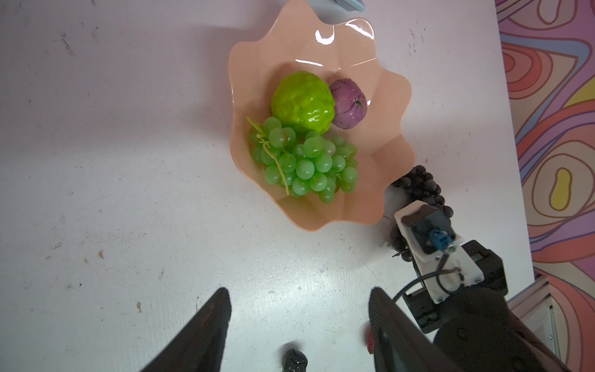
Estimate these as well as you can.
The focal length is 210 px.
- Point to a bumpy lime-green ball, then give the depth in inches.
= 302,101, 8.6 inches
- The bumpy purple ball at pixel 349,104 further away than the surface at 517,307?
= No.
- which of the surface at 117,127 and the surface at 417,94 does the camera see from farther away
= surface at 417,94
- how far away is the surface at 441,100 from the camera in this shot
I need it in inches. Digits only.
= 16.2
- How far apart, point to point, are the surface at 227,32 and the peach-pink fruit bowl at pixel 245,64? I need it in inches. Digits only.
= 3.5
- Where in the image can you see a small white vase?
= Not in this picture.
